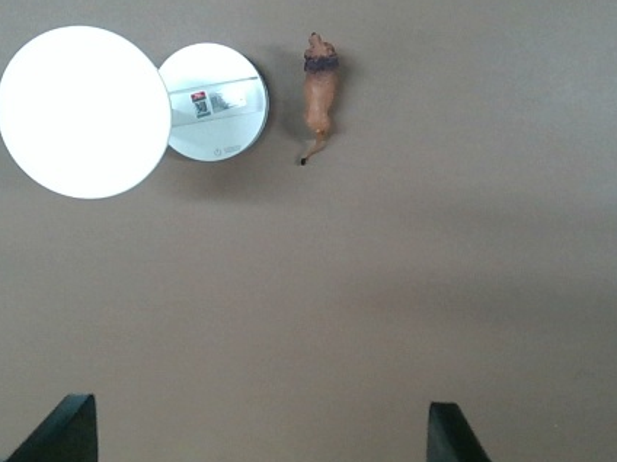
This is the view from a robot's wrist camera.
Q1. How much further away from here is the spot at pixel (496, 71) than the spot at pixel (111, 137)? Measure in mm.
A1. approximately 203mm

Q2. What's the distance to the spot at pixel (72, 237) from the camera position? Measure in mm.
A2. approximately 629mm

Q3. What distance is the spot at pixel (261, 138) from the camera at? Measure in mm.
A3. approximately 606mm

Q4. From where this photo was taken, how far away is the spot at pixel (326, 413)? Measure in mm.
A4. approximately 668mm

